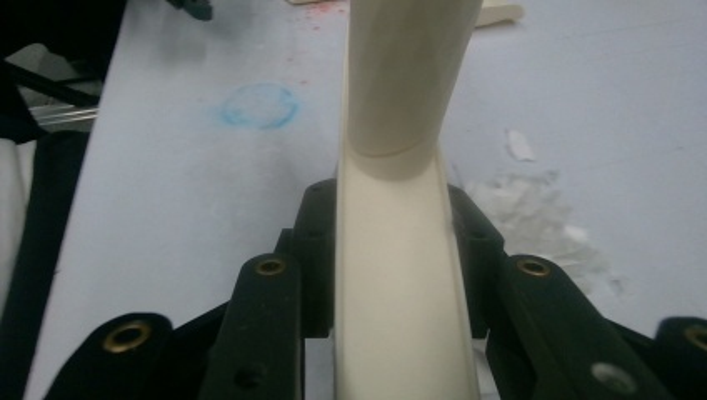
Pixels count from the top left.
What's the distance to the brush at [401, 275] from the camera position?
around 7.7 cm
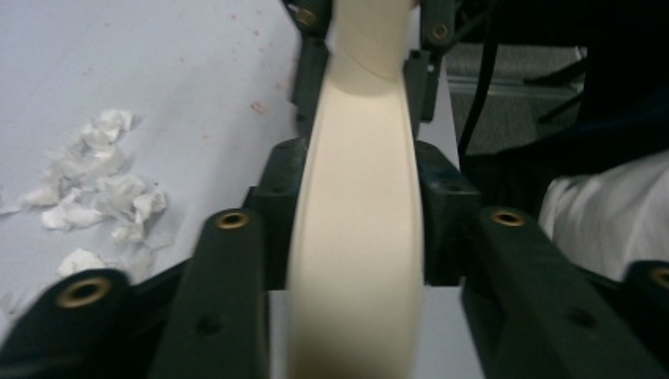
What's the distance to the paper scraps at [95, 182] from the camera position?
around 23.3 cm
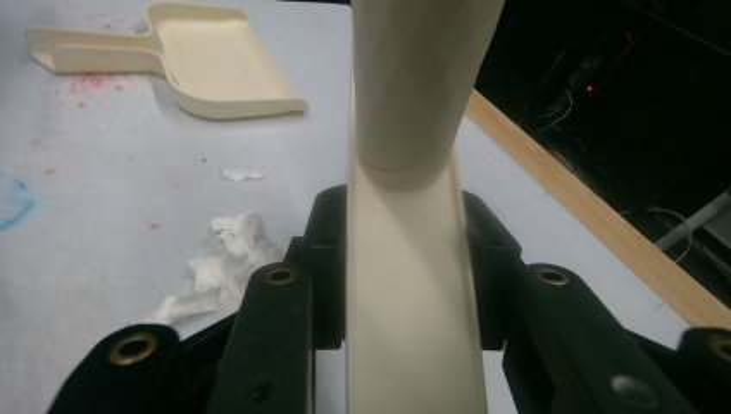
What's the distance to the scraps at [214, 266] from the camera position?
around 20.4 cm
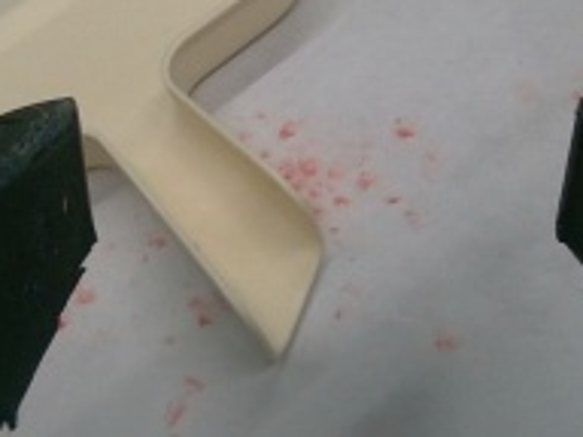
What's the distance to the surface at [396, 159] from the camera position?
around 17.2 cm
